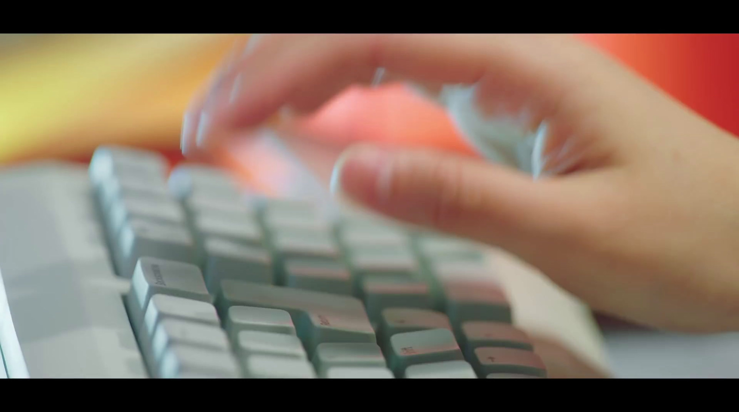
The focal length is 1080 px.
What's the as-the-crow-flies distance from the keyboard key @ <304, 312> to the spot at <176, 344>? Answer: 3.7 cm
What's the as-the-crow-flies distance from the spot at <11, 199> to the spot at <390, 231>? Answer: 10.3 cm
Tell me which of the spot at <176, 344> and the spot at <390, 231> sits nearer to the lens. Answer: the spot at <176, 344>
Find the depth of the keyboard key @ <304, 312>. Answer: 25.2 cm
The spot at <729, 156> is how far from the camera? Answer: 27.9 cm
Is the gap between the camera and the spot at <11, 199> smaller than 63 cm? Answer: yes
